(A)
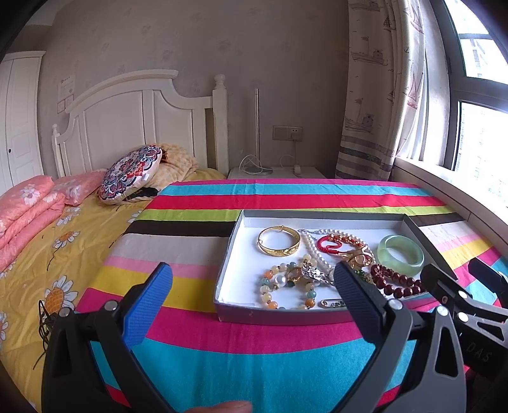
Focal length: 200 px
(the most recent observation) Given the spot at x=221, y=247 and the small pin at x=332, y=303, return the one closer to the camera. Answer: The small pin at x=332, y=303.
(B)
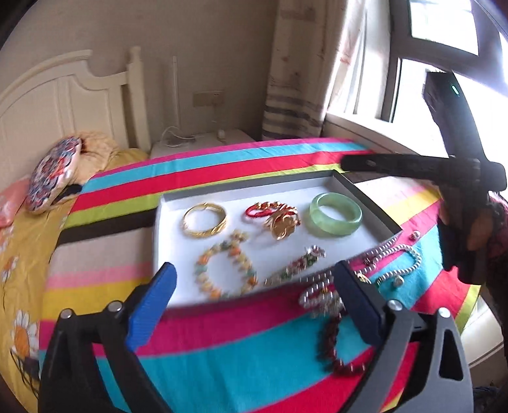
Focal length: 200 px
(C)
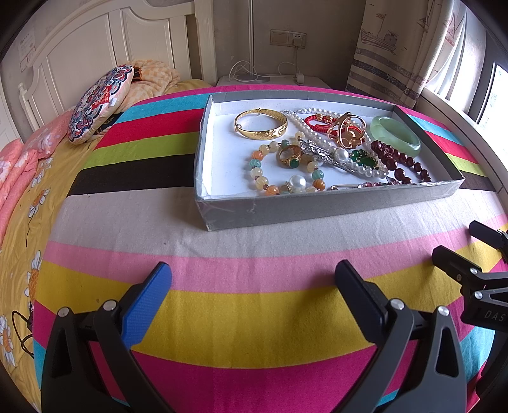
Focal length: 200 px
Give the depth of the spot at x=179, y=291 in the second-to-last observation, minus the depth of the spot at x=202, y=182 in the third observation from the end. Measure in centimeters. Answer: -31.6cm.
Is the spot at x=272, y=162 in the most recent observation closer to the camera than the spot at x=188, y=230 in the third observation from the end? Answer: Yes.
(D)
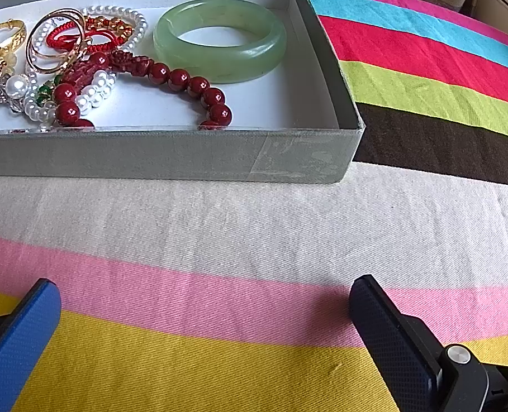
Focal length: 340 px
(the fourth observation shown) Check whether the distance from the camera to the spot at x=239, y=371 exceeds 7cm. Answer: Yes.
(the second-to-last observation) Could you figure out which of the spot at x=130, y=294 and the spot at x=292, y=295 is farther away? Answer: The spot at x=292, y=295.
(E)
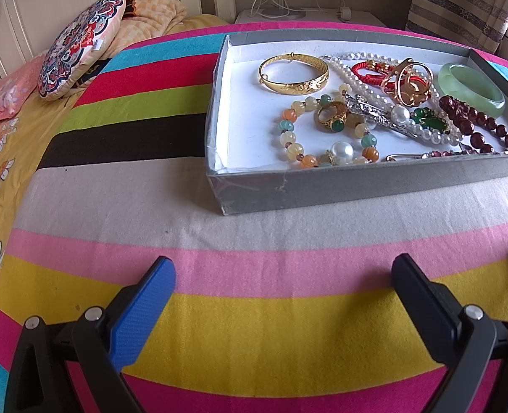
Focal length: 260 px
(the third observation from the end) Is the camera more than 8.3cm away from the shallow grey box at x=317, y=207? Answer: Yes.
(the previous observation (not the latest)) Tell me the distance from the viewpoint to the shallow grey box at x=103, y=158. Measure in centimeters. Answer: Approximately 12.7cm.
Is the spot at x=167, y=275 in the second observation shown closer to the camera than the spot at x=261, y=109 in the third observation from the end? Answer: Yes.
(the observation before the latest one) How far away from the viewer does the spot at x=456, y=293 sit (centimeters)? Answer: Approximately 12.5cm.
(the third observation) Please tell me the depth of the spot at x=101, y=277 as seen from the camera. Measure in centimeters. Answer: Approximately 10.7cm.
